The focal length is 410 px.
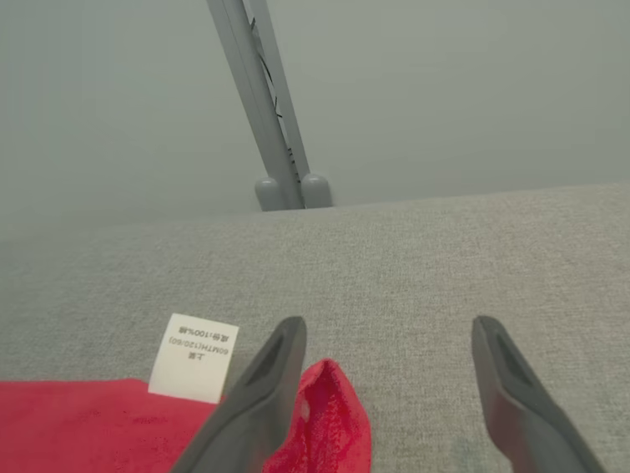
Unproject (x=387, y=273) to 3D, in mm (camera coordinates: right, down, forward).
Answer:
(38, 20, 217)

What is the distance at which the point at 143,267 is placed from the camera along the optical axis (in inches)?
10.73

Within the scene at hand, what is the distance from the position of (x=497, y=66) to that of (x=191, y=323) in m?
0.488

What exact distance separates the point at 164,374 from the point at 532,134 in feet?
1.780

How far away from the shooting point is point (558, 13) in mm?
451

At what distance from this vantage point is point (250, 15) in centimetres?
53.2

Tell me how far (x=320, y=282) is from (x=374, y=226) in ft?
0.216

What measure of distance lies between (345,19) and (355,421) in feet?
1.581

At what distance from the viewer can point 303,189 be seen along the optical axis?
64.2cm

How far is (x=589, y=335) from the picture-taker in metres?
0.153

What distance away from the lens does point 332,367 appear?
0.454 feet

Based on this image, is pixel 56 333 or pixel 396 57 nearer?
pixel 56 333

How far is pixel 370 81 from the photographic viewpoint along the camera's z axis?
53.9 centimetres

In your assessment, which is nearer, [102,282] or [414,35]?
[102,282]

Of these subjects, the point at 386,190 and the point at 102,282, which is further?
the point at 386,190

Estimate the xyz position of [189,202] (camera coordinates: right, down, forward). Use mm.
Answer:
(-196, -50, 705)

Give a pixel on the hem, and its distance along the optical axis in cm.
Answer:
(327,439), 13.2 cm

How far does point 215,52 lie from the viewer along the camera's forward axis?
558mm
